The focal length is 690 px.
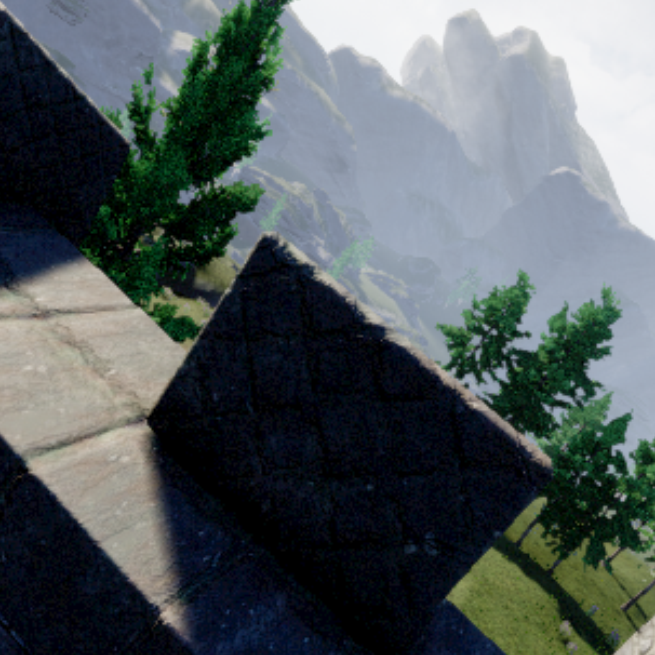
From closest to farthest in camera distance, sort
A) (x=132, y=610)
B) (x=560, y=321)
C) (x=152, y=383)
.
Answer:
(x=132, y=610) → (x=152, y=383) → (x=560, y=321)

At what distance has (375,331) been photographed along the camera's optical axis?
2.46 metres

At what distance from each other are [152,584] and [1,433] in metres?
0.75

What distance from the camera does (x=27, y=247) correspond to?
11.6 ft

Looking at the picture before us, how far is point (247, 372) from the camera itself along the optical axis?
8.85ft

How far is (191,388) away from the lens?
9.24ft

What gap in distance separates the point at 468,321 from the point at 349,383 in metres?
35.8

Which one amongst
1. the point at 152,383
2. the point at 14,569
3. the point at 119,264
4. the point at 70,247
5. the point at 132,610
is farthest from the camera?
the point at 119,264

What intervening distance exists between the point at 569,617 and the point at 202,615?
1268 inches

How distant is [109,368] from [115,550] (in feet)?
3.36

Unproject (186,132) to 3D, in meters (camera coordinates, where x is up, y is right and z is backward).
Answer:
(2.81, -2.02, -9.91)

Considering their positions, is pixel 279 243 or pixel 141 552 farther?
pixel 279 243

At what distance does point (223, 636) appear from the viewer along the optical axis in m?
2.24

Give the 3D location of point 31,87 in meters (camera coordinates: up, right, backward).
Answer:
(1.20, -1.48, -3.45)

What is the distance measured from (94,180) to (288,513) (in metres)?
2.59

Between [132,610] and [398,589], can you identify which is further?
[398,589]

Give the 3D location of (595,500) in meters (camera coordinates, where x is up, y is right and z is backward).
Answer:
(-8.28, 12.88, -33.23)

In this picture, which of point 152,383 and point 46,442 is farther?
point 152,383

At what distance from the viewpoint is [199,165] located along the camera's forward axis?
1045 centimetres

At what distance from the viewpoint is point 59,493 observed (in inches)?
91.8

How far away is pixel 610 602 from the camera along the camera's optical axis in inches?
1554

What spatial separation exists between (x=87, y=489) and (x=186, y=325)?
8.81m

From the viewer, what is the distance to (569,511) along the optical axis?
108 ft
